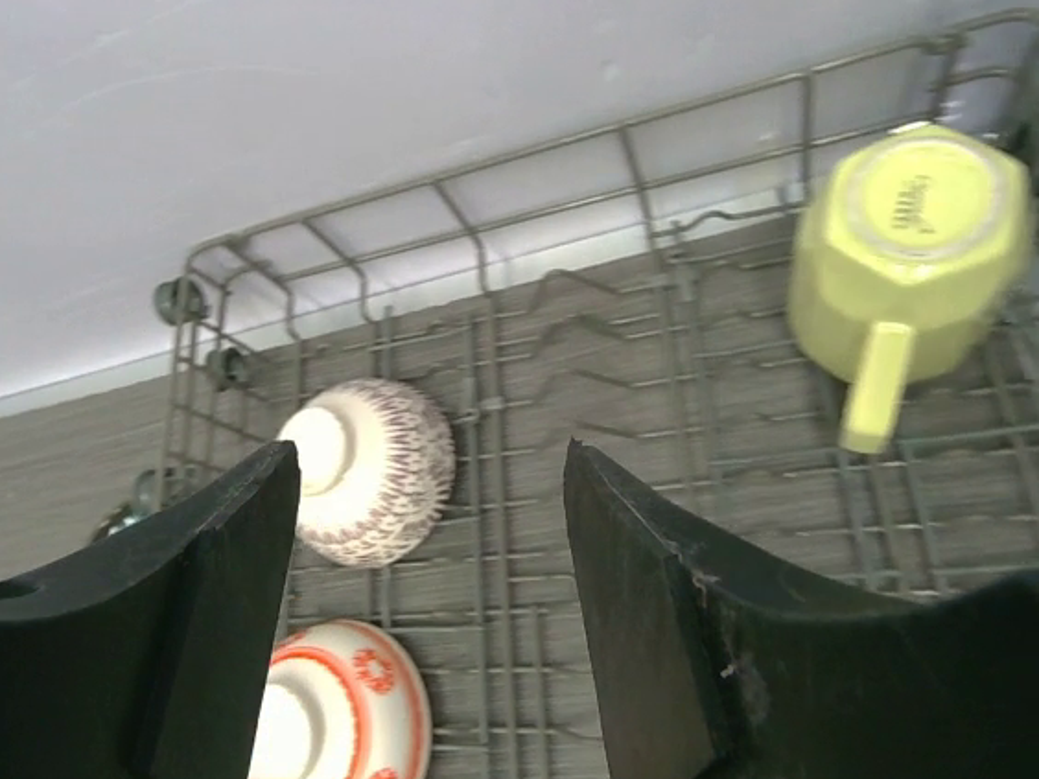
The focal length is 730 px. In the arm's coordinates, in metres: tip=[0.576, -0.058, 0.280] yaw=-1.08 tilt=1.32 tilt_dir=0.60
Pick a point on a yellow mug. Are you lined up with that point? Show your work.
Yellow mug: at (918, 227)
Where the gripper would land if lowered vertically: (627, 600)
Gap right in the picture ≈ 0.134 m
Gap up in the picture ≈ 0.106 m
Picture right, in the arm's axes = (cos(yaw), sin(yaw)) = (cos(-1.08), sin(-1.08)) = (0.471, -0.882)
Picture up, in the arm's axes = (-sin(yaw), cos(yaw)) = (0.882, 0.471)
Move = gap right × picture right + gap up × picture up = 0.134 × (0.471, -0.882) + 0.106 × (0.882, 0.471) = (0.157, -0.068) m
Goal = tip + move = (0.576, -0.058) + (0.157, -0.068) = (0.733, -0.126) m
Length of the move = √(0.157² + (-0.068)²) = 0.171 m
Lined up (within 0.02 m)? 0.171 ≥ 0.02, so no
